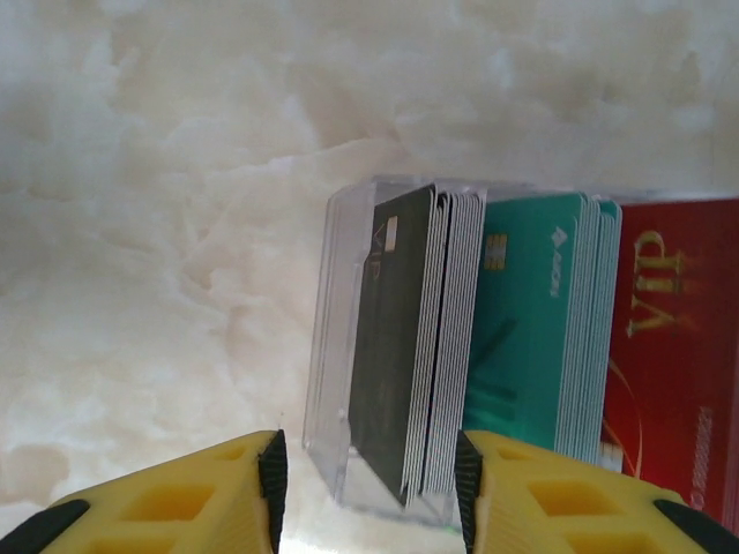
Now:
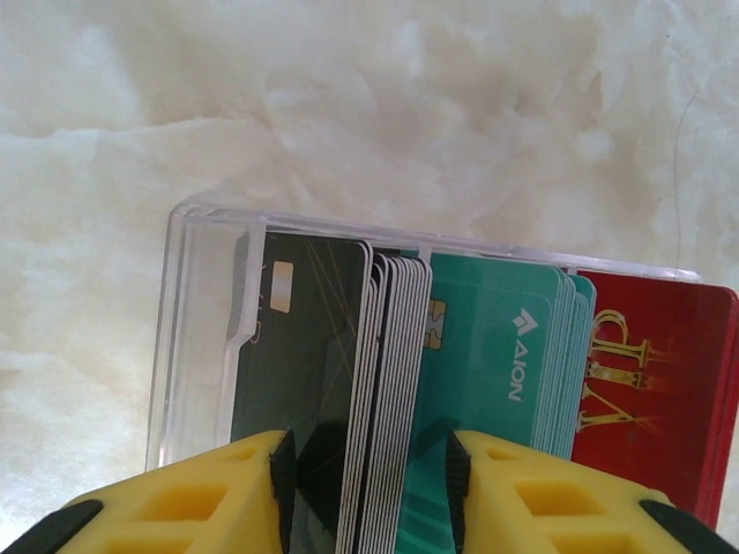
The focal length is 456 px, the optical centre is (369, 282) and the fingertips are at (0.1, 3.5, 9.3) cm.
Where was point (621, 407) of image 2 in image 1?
[664, 311]
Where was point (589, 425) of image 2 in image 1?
[638, 329]
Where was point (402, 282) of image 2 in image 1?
[460, 209]
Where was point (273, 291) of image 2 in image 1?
[386, 238]
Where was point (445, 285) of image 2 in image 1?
[506, 221]
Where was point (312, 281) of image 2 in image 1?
[407, 226]
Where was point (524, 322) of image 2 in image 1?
[558, 236]
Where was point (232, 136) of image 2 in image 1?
[373, 149]
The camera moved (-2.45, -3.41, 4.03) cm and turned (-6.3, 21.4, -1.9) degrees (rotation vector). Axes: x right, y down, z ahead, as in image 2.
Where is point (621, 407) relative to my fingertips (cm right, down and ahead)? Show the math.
Same point in image 1: (664, 311)
Lens distortion: small
Corrected for the turn = (664, 311) rotated by (6.3, -21.4, 1.9) degrees = (461, 265)
Disparity in x = 461 - 621 = -160 px
Pixels from centre = 461 - 369 = 92 px
Depth = (focal length × move right - pixels from centre × move ahead) / disparity = (456 × (-2.45) - 92 × 4.03) / (-160) = (-1117.2 - 370.76) / (-160) = -1487.96 / (-160) = 9.3 cm
Right of the camera = (x - centre x) × depth / focal length = (621 - 369) × 9.3 / 456 = 5.1 cm
Down from the camera = (y - centre y) × depth / focal length = (407 - 282) × 9.3 / 456 = 2.5 cm
Offset = (right, down, depth) - fingertips = (5.1, 2.5, 9.3) - (0.1, 3.5, 9.3) = (5.0, -1.0, 0.0) cm
Is that point where the fingertips would close? no
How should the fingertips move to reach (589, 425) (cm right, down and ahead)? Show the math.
Same point in image 1: (638, 329)
Lens distortion: small
Corrected for the turn = (638, 329) rotated by (6.3, -21.4, 1.9) degrees = (441, 281)
Disparity in x = 441 - 589 = -148 px
Pixels from centre = 441 - 369 = 72 px
Depth = (focal length × move right - pixels from centre × move ahead) / disparity = (456 × (-2.45) - 72 × 4.03) / (-148) = (-1117.2 - 290.16) / (-148) = -1407.36 / (-148) = 9.5 cm
Right of the camera = (x - centre x) × depth / focal length = (589 - 369) × 9.5 / 456 = 4.6 cm
Down from the camera = (y - centre y) × depth / focal length = (425 - 282) × 9.5 / 456 = 3.0 cm
Offset = (right, down, depth) - fingertips = (4.6, 3.0, 9.5) - (0.1, 3.5, 9.3) = (4.5, -0.5, 0.2) cm
Is that point where the fingertips would close? maybe
